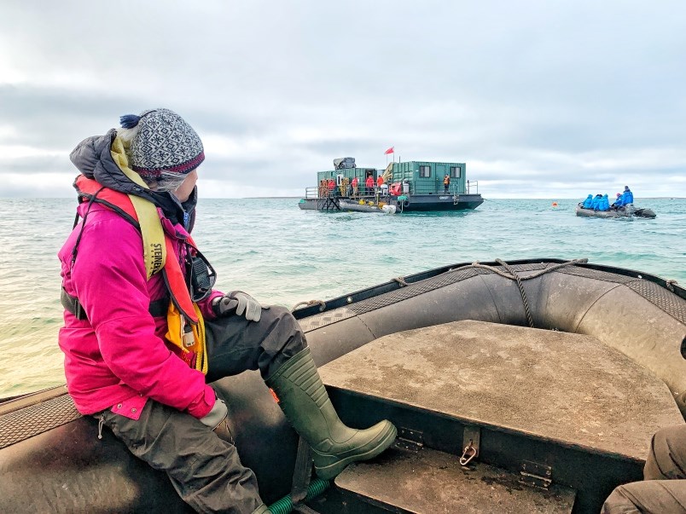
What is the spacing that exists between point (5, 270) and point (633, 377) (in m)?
13.8

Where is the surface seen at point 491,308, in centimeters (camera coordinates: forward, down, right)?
(358, 39, 114)

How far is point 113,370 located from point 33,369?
5.25 metres

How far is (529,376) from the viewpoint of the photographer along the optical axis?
215cm

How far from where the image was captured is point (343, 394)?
6.74 ft

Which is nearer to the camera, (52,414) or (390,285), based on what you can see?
(52,414)

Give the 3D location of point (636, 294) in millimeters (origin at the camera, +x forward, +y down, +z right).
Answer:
(3244, 261, 2046)

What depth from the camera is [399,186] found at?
3812 centimetres

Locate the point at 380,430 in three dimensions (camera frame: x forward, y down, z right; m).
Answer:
(1.87, 0.70, 0.15)

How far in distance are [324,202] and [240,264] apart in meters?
31.2

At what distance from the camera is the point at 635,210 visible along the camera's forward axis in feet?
95.7

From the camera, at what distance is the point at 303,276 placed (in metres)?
11.8

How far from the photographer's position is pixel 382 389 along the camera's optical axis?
199 centimetres

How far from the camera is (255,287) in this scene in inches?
407

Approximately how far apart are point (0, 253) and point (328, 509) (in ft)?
55.4

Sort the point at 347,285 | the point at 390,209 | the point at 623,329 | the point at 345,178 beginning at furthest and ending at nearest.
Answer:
the point at 345,178
the point at 390,209
the point at 347,285
the point at 623,329

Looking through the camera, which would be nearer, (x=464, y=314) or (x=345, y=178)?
(x=464, y=314)

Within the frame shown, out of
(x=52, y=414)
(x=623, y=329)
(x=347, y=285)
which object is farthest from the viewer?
(x=347, y=285)

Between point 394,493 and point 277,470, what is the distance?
57cm

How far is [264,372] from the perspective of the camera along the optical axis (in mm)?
1817

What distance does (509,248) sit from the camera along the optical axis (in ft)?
62.5

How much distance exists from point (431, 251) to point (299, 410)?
626 inches
